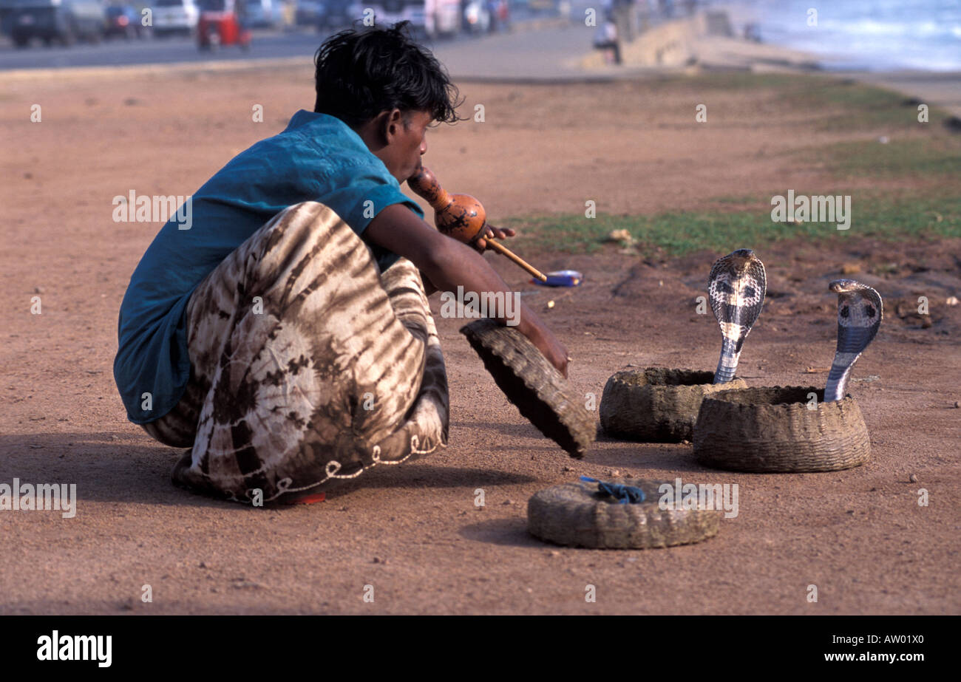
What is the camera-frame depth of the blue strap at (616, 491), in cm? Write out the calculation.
Edge pixels: (581, 481), (645, 494)
Actual span across the view ≈ 18.2 cm
Span in pixels = sqrt((645 - 581)^2 + (494 - 481)^2) = 65 px
Focal length ≈ 1220 px
Distance from the camera = focal length * actual span / span in pixels = 1220 * 18.2 / 65 = 341.6 cm
